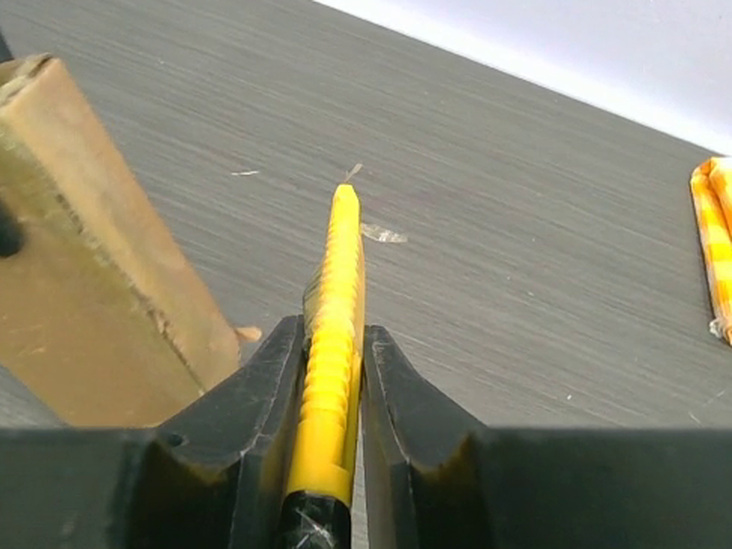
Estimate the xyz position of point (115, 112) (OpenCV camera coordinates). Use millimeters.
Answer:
(-224, -145, 514)

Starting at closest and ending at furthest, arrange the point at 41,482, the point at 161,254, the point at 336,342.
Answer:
the point at 41,482
the point at 336,342
the point at 161,254

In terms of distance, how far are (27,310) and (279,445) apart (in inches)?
8.78

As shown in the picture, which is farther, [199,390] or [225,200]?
[225,200]

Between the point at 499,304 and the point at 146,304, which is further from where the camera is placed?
the point at 499,304

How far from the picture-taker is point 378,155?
551 mm

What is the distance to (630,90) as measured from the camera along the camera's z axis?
2.304 ft

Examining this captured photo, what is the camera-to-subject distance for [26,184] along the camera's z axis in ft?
0.696

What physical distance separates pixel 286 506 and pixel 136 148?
18.24 inches

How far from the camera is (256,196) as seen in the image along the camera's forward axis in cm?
48.3

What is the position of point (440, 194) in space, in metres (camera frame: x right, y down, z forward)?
(0.067, -0.072, 0.534)

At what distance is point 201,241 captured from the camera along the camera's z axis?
44.0cm

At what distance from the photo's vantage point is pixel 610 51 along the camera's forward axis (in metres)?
0.680

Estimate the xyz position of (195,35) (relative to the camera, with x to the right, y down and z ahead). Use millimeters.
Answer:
(-183, -256, 619)

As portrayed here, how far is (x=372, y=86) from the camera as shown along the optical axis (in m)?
0.625

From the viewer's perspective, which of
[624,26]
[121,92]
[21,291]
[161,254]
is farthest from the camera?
[624,26]

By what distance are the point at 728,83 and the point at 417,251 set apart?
1.466ft

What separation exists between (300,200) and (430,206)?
0.115 metres

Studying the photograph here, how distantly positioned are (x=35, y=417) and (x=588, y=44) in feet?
2.186

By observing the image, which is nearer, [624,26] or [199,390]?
[199,390]

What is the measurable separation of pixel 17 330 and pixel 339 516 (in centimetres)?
23.5

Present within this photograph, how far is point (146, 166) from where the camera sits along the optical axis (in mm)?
478

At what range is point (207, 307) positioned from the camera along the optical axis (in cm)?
32.5
